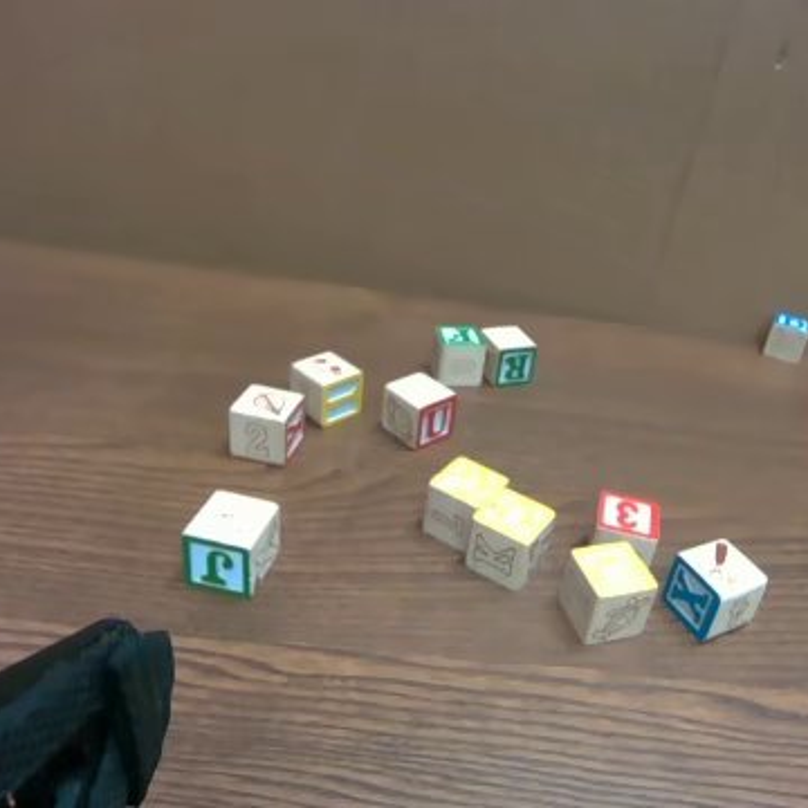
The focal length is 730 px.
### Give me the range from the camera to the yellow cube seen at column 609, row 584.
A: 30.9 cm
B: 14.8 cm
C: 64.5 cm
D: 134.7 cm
A

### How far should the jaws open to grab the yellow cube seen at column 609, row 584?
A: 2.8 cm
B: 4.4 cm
B

